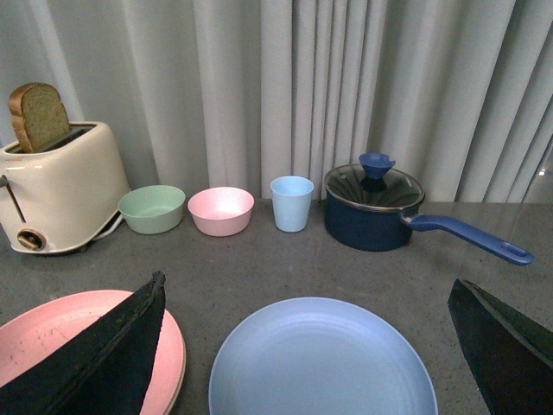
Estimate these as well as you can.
wrist cam up-down from the tool axis to the blue plate near <320, 358> - 0.270 metres down
fingertip approach distance the blue plate near <320, 358> - 0.179 metres
left or right from the jaws to the blue plate near <320, 358> - right
